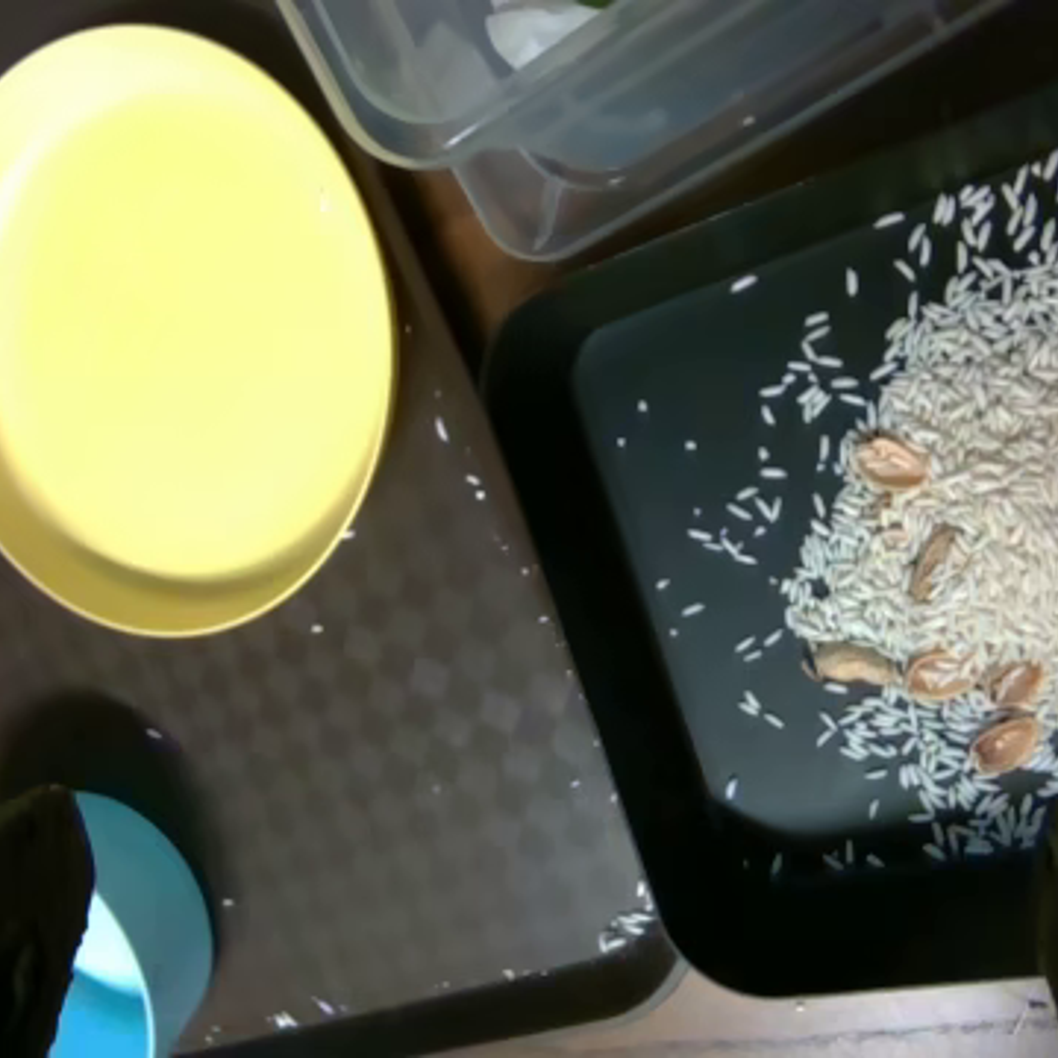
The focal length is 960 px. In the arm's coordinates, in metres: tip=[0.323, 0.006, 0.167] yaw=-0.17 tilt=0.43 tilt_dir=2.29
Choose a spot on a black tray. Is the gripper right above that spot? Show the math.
Black tray: pixel (636, 336)
Spot straight below the gripper: (769, 556)
Error right in the picture ≈ -0.037 m
Error up in the picture ≈ 0.059 m
Picture right, in the arm's axes = (cos(yaw), sin(yaw)) = (cos(-0.17), sin(-0.17)) = (0.986, -0.169)
Picture up, in the arm's axes = (-sin(yaw), cos(yaw)) = (0.169, 0.986)
Move = error right × picture right + error up × picture up = -0.037 × (0.986, -0.169) + 0.059 × (0.169, 0.986) = (-0.027, 0.064) m
New position = tip + move = (0.323, 0.006) + (-0.027, 0.064) = (0.296, 0.070) m
Distance to move = √((-0.027)² + 0.064²) = 0.069 m
Lined up (within 0.02 m)? 0.069 ≥ 0.02, so no
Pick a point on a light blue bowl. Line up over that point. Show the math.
Light blue bowl: pixel (148, 944)
Spot straight below the gripper: (769, 556)
Error right in the picture ≈ -0.190 m
Error up in the picture ≈ -0.136 m
Picture right, in the arm's axes = (cos(yaw), sin(yaw)) = (cos(-0.17), sin(-0.17)) = (0.986, -0.169)
Picture up, in the arm's axes = (-sin(yaw), cos(yaw)) = (0.169, 0.986)
Move = error right × picture right + error up × picture up = -0.190 × (0.986, -0.169) + (-0.136) × (0.169, 0.986) = (-0.210, -0.102) m
New position = tip + move = (0.323, 0.006) + (-0.210, -0.102) = (0.113, -0.096) m
Distance to move = √((-0.210)² + (-0.102)²) = 0.233 m
Lined up already (within 0.02 m)? 0.233 ≥ 0.02, so no
